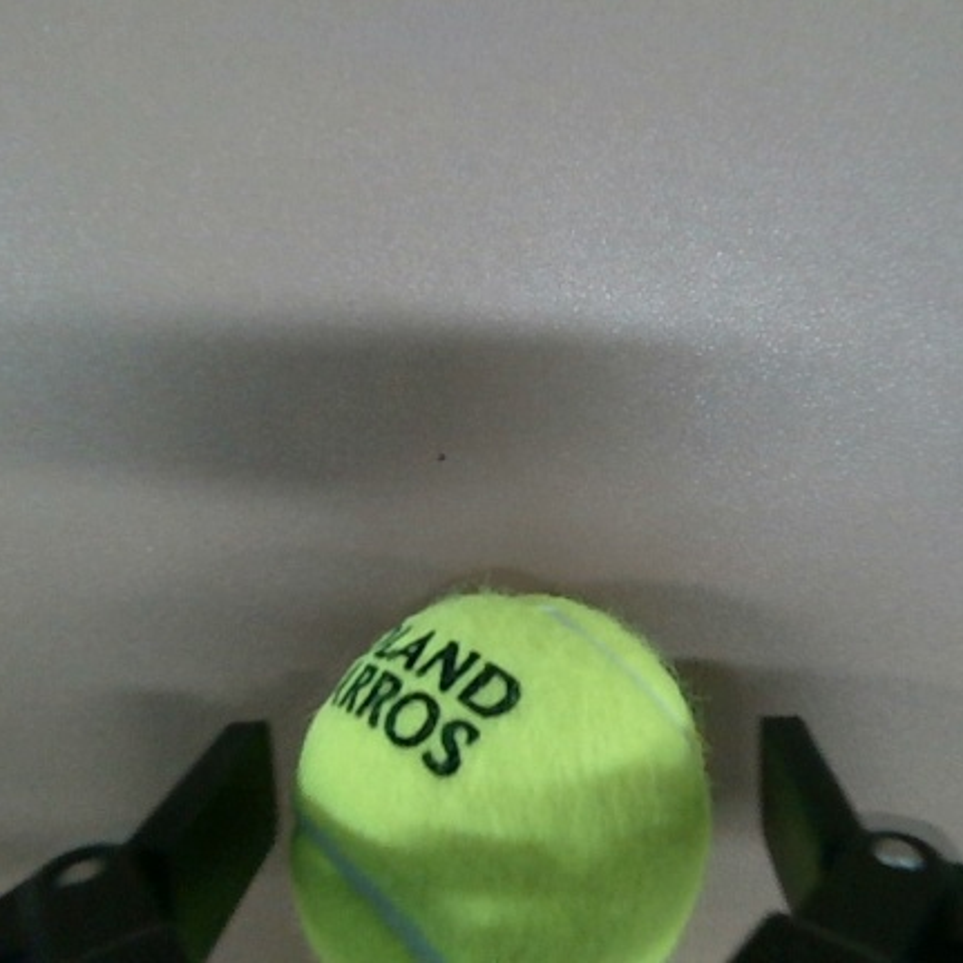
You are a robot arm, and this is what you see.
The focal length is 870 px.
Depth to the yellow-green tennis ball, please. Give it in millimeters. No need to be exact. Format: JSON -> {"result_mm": 112}
